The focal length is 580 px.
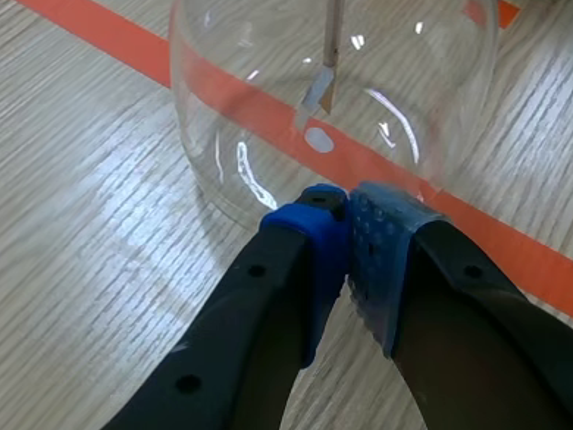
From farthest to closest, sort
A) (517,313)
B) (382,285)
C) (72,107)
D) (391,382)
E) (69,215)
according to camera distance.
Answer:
(72,107)
(69,215)
(391,382)
(382,285)
(517,313)

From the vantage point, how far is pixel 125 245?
18.9cm

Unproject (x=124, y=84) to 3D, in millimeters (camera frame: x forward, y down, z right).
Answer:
(224, -51, -63)

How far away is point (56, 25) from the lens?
23.9 centimetres

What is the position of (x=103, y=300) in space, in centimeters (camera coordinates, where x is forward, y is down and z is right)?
(18.0, 2.6, -5.6)

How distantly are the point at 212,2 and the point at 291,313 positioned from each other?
0.078m

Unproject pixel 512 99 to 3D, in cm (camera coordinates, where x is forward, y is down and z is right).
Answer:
(23.0, -4.7, 9.2)

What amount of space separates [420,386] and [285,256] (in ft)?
0.116

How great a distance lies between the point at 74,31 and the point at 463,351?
212mm

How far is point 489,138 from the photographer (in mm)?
219

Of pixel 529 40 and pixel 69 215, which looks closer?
pixel 69 215

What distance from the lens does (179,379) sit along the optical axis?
7.1cm

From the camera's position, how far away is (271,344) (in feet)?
0.285

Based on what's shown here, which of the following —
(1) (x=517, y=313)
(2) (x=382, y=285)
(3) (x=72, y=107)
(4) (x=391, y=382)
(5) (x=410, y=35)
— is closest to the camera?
(1) (x=517, y=313)

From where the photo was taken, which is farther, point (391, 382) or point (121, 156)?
point (121, 156)

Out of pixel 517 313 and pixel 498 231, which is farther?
pixel 498 231

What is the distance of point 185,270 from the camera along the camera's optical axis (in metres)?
0.186

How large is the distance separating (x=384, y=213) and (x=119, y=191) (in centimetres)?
11.6

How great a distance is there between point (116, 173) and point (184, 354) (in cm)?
13.9

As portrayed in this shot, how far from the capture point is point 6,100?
0.217 metres

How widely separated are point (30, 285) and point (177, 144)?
68 millimetres

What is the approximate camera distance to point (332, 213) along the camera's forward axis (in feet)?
0.386

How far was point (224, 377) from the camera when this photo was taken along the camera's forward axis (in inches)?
2.80
